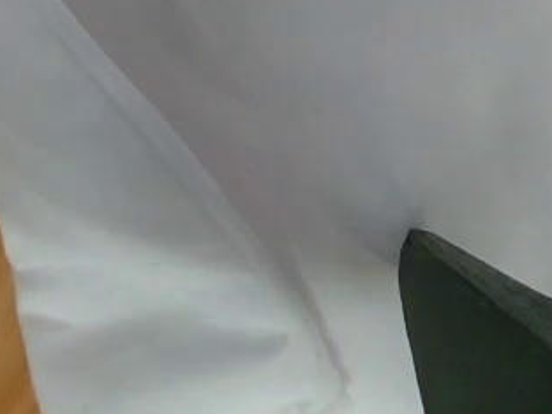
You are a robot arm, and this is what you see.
Query: Along the viewing direction, how far away is point 537,386, in centimeters? Use a full sentence.
Result: In camera coordinates, point 537,386 has a depth of 9.8 centimetres.
Query: Along the viewing direction, how far away is point 246,115, in centimeters? Use a full sentence.
Result: In camera coordinates, point 246,115 has a depth of 15.1 centimetres.
Query: Along the viewing direction, how far away is point 168,305, in centimeters? Use a full sentence.
Result: In camera coordinates, point 168,305 has a depth of 18.3 centimetres.
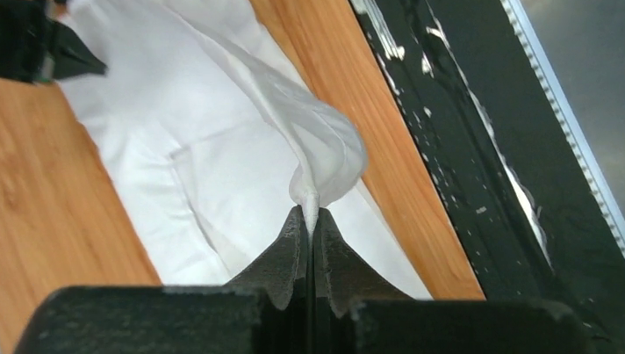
Query: Along the viewing direction, how far away is point 481,86, in centimeters? Use a full sentence.
Result: In camera coordinates, point 481,86 has a depth of 33.8 centimetres.
Query: Along the viewing direction, how far away is point 511,92, in centimeters? Use a full sentence.
Result: In camera coordinates, point 511,92 has a depth of 33.1 centimetres.
Query: Along the viewing direction, how far away is point 525,116, in centimeters? Use a full sentence.
Result: In camera coordinates, point 525,116 has a depth of 33.0 centimetres.
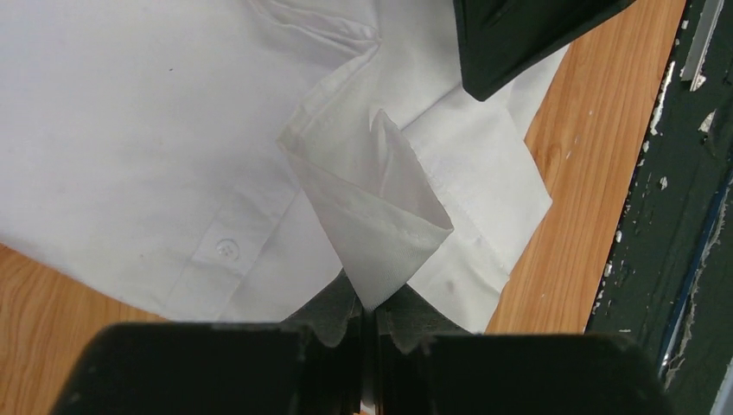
Query: Along the viewing direction, how far away is point 371,222, in centimeters? Use a full sentence.
Result: In camera coordinates, point 371,222 has a depth of 9.9 centimetres.
Query: Along the viewing direction, how far away is point 388,160, in centimeters? Use a full sentence.
Result: In camera coordinates, point 388,160 has a depth of 20.0 centimetres.
Query: Along the viewing direction, how far away is point 373,290, in centimeters? Use a full sentence.
Result: In camera coordinates, point 373,290 has a depth of 9.7 centimetres.
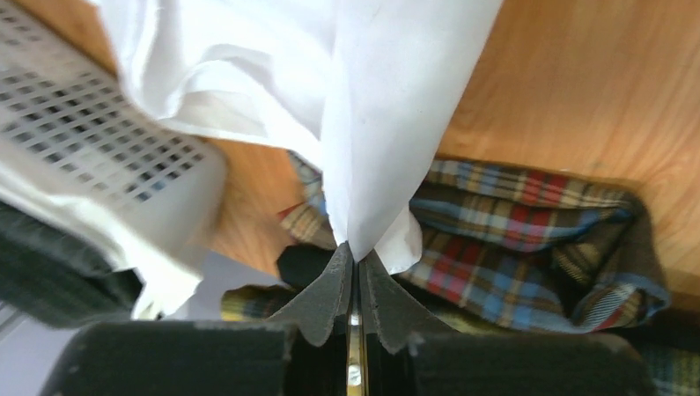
Query: Along the viewing direction, how far away is point 450,159, in centimeters? Use a full sentence.
Result: In camera coordinates, point 450,159 has a depth of 20.3 centimetres.
Query: Along the viewing direction, how far away is point 535,142, in centimeters? Use a full sentence.
Result: In camera coordinates, point 535,142 has a depth of 17.1 centimetres.
Query: Along the viewing direction, how far away is point 72,121, in centimeters? Use a full sentence.
Result: In camera coordinates, point 72,121 has a depth of 25.8 centimetres.
